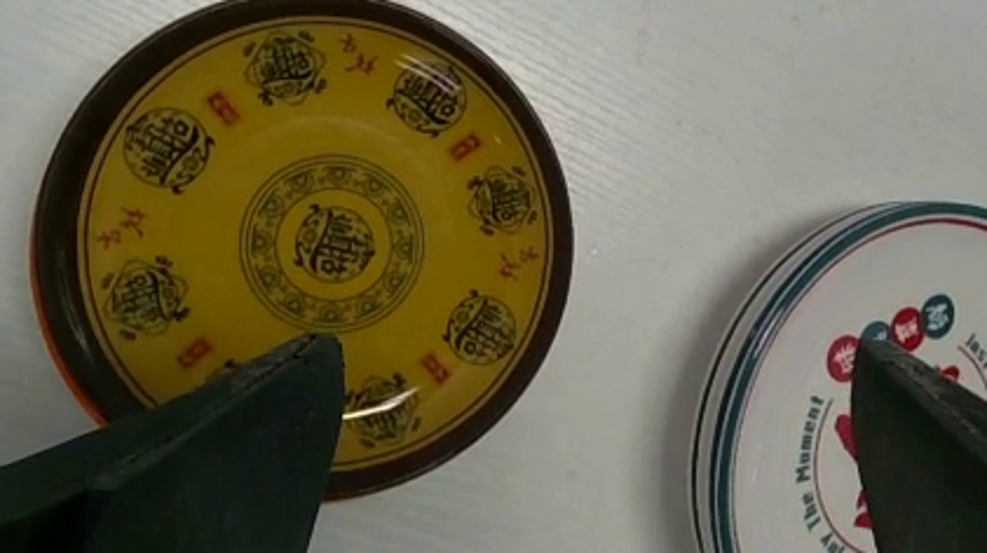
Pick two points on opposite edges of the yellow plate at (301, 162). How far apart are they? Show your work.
True size ≈ 15.2 cm
Edge pixels: (57, 148), (558, 315)
Apparent size = √((558 - 57)² + (315 - 148)²) = 528 px
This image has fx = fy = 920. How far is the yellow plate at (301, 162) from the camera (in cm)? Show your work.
Distance from the camera = focal length × true size / apparent size = 920 × 15.2 / 528 = 26.5 cm
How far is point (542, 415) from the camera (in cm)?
33.1
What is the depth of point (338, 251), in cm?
28.3
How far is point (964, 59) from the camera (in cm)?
40.5
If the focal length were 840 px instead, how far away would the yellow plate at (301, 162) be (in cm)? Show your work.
Distance from the camera = focal length × true size / apparent size = 840 × 15.2 / 528 = 24.2 cm
